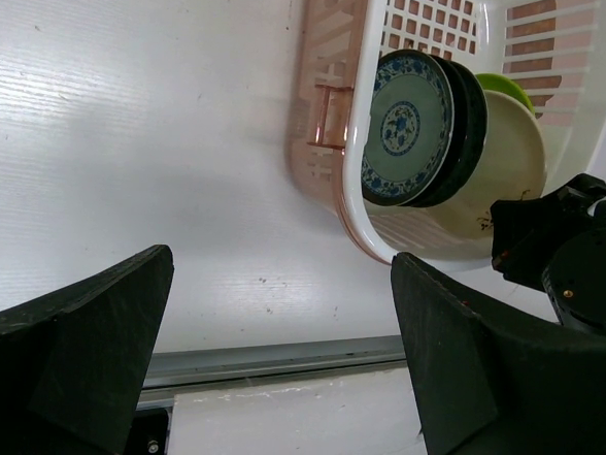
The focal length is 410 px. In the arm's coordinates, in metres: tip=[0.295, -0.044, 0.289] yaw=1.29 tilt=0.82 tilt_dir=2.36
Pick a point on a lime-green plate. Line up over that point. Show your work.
Lime-green plate: pixel (505, 84)
Where the gripper would land: (158, 180)
Gap right in the picture ≈ 0.332 m
Gap up in the picture ≈ 0.099 m
Picture right, in the arm's axes = (cos(yaw), sin(yaw)) = (cos(1.29), sin(1.29)) = (0.277, 0.961)
Picture up, in the arm's axes = (-sin(yaw), cos(yaw)) = (-0.961, 0.277)
Move = gap right * picture right + gap up * picture up = 0.332 * (0.277, 0.961) + 0.099 * (-0.961, 0.277) = (-0.003, 0.346) m
Target = tip + move = (0.295, -0.044) + (-0.003, 0.346) = (0.292, 0.302) m
Length of the move = sqrt((-0.003)^2 + 0.346^2) = 0.346 m
Lined up to begin with (within 0.02 m)? 0.346 >= 0.02, so no
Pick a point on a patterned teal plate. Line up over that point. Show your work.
Patterned teal plate: pixel (411, 127)
Where the gripper would land: (158, 180)
Gap right in the picture ≈ 0.215 m
Gap up in the picture ≈ 0.052 m
Picture right, in the arm's axes = (cos(yaw), sin(yaw)) = (cos(1.29), sin(1.29)) = (0.277, 0.961)
Picture up, in the arm's axes = (-sin(yaw), cos(yaw)) = (-0.961, 0.277)
Move = gap right * picture right + gap up * picture up = 0.215 * (0.277, 0.961) + 0.052 * (-0.961, 0.277) = (0.010, 0.221) m
Target = tip + move = (0.295, -0.044) + (0.010, 0.221) = (0.305, 0.177) m
Length of the move = sqrt(0.010^2 + 0.221^2) = 0.221 m
Lined up to begin with (within 0.02 m)? 0.221 >= 0.02, so no
